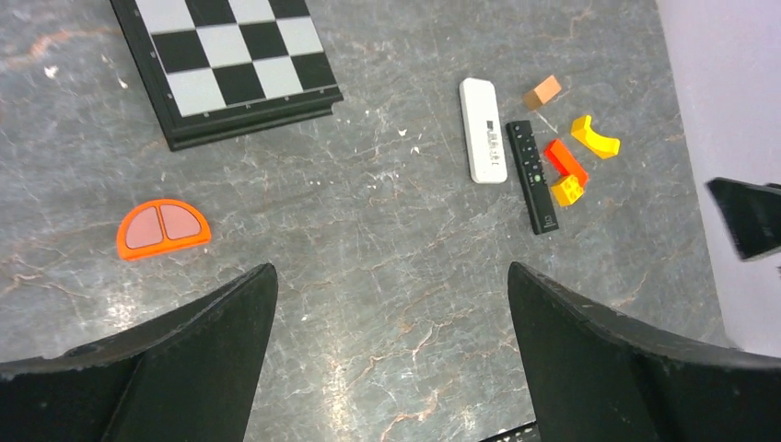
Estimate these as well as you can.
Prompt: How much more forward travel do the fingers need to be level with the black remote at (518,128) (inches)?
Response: Estimated 13.4 in.

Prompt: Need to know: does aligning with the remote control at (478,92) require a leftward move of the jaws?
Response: no

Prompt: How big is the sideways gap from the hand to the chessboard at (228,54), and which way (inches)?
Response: Estimate: 5.6 in to the left.

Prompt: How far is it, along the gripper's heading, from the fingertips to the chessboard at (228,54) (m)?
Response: Still 0.248 m.

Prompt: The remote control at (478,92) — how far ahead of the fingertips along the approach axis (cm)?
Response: Close to 35.2 cm.

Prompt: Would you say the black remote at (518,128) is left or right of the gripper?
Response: I'd say right.

